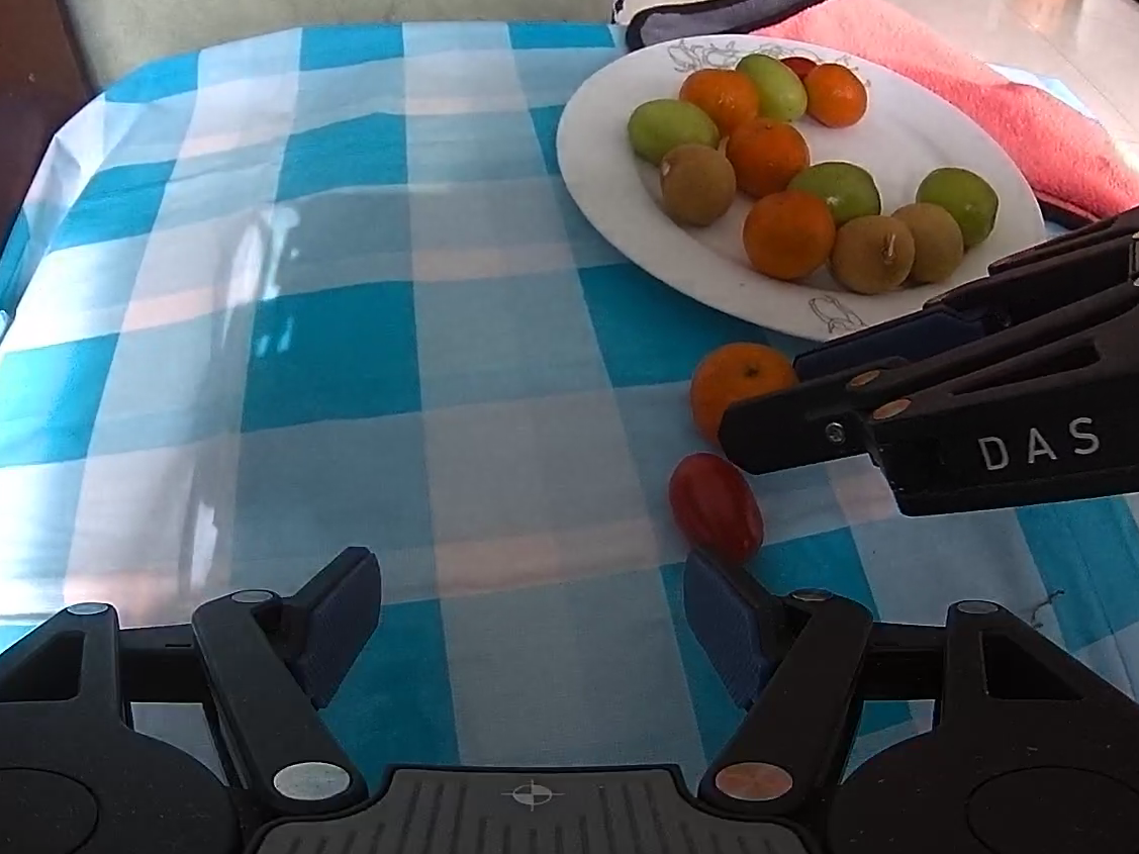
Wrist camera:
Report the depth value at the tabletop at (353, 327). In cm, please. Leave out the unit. 24.1
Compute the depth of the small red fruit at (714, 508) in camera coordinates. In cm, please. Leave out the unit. 18.2
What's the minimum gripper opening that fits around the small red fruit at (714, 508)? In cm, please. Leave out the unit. 3.0
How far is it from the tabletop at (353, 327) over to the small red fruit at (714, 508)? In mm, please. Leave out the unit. 129
